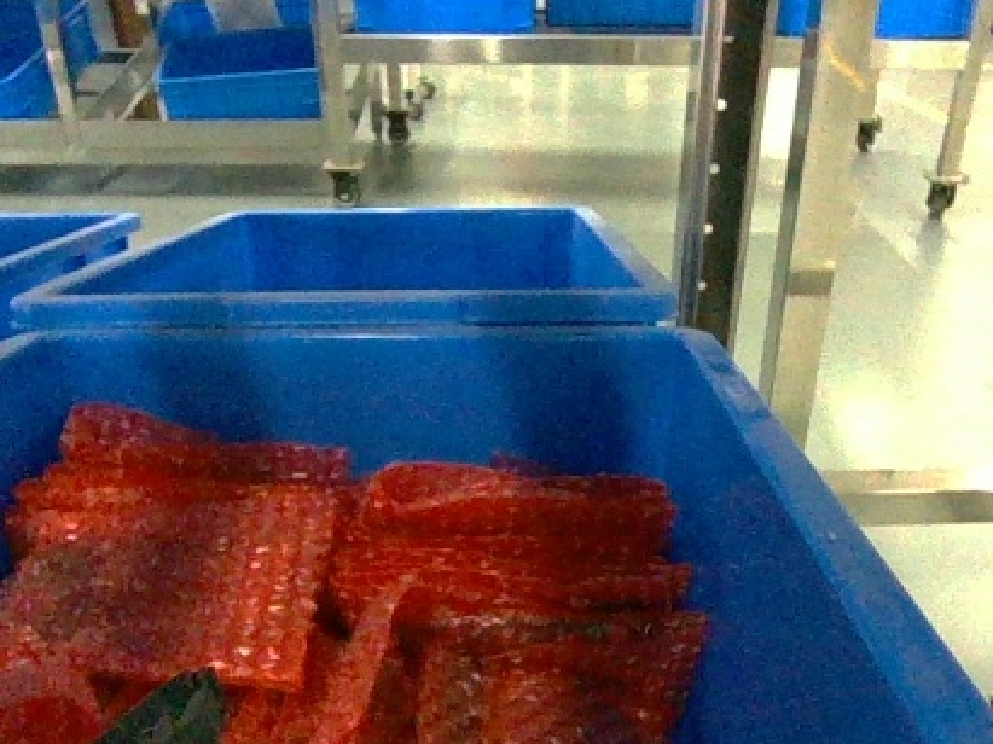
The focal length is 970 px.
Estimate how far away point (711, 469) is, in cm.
38.2
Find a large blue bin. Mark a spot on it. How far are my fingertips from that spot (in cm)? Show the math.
Where the fingertips would meet: at (603, 694), depth ≈ 10.1 cm
Large blue bin: at (303, 266), depth ≈ 93.4 cm
Ahead = object depth − fingertip depth = 93.4 − 10.1 = 83.3 cm
Right of the fingertips ≈ -21.6 cm
Down from the fingertips ≈ -22.4 cm
Straight-line distance = √(ahead² + right² + down²) = √(83.3² + (-21.6)² + (-22.4)²) = 88.9 cm
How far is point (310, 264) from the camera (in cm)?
93.3
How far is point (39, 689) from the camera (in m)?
0.298
